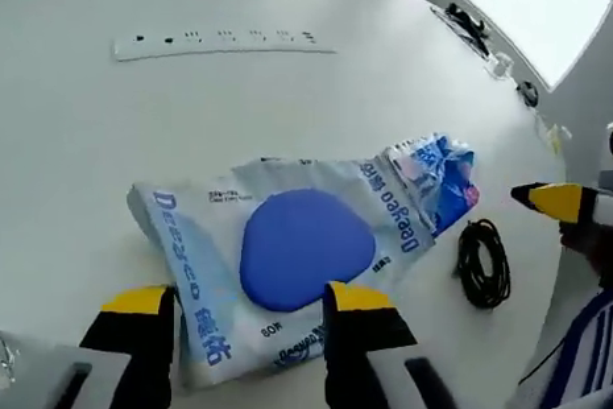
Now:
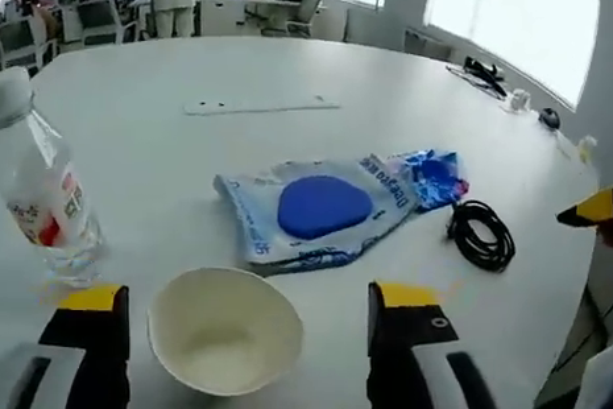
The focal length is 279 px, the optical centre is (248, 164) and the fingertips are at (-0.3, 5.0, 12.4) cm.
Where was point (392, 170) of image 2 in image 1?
[402, 183]
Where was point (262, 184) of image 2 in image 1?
[220, 199]
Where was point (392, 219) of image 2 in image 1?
[397, 270]
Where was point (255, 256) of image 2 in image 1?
[206, 370]
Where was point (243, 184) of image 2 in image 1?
[184, 200]
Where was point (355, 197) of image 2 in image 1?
[353, 233]
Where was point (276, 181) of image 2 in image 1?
[241, 193]
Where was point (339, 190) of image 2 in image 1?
[333, 218]
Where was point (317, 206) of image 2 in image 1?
[301, 250]
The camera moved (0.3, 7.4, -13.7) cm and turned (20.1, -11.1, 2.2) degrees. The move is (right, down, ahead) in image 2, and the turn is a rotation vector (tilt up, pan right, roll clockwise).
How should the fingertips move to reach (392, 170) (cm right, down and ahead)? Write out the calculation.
Match in image 1: (402, 183)
Lens distortion: significant, but it mostly cancels in the depth
With the camera's turn undone = (402, 183) rotated by (-20.1, 11.1, -2.2) degrees = (506, 291)
Shift in y = 291 - 170 = 121 px
Pixels from centre = 291 - 164 = 127 px
Depth = (focal length · move down - pixels from centre · move ahead) / shift = (279 · 7.4 - 127 · (-13.7)) / 121 = (2064.6 - (-1739.9)) / 121 = 3804.5 / 121 = 31.4 cm
Right of the camera ≈ 17.9 cm
Down from the camera ≈ 0.8 cm
Offset = (right, down, depth) - fingertips = (17.9, 0.8, 31.4) - (-0.3, 5.0, 12.4) = (18.2, -4.2, 19.0) cm
If I closed now, would that point be between the fingertips? no
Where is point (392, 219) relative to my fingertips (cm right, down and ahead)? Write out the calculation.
Match in image 1: (397, 270)
Lens distortion: significant, but it mostly cancels in the depth
With the camera's turn undone = (397, 270) rotated by (-20.1, 11.1, -2.2) degrees = (538, 428)
Shift in y = 428 - 219 = 209 px
Pixels from centre = 428 - 164 = 264 px
Depth = (focal length · move down - pixels from centre · move ahead) / shift = (279 · 7.4 - 264 · (-13.7)) / 209 = (2064.6 - (-3616.8)) / 209 = 5681.4 / 209 = 27.2 cm
Right of the camera ≈ 15.8 cm
Down from the camera ≈ 6.0 cm
Offset = (right, down, depth) - fingertips = (15.8, 6.0, 27.2) - (-0.3, 5.0, 12.4) = (16.1, 1.0, 14.8) cm
If I closed now, would that point be between the fingertips? no
